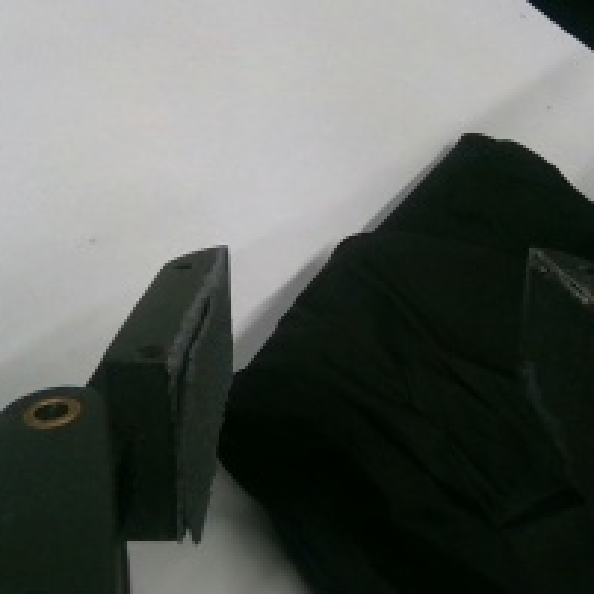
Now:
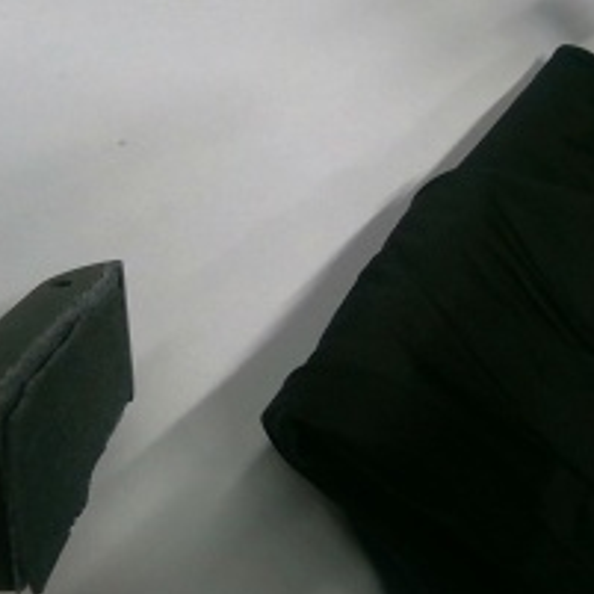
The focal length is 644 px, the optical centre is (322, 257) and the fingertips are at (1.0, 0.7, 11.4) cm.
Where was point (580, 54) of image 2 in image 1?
[478, 139]
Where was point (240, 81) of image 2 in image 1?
[191, 182]
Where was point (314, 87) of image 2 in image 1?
[252, 183]
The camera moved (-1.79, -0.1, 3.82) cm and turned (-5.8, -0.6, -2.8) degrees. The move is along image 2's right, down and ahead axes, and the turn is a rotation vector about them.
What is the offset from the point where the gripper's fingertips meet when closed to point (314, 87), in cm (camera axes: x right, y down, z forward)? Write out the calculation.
Match in image 1: (252, 183)
Lens distortion: small
Without the rotation = (252, 183) rotated by (5.8, 0.6, 2.8) degrees = (263, 113)
Disparity in x = 263 − 314 = -51 px
Pixels from centre = 263 − 322 = -59 px
Depth = (focal length × move right − pixels from centre × move ahead) / disparity = (644 × (-1.79) − (-59) × 3.82) / (-51) = (-1152.76 − (-225.38)) / (-51) = -927.38 / (-51) = 18.2 cm
Right of the camera = (x − centre x) × depth / focal length = (314 − 322) × 18.2 / 644 = -0.2 cm
Down from the camera = (y − centre y) × depth / focal length = (87 − 257) × 18.2 / 644 = -4.8 cm
Offset = (right, down, depth) − fingertips = (-0.2, -4.8, 18.2) − (1.0, 0.7, 11.4) = (-1.2, -5.5, 6.8) cm
Between the fingers? no
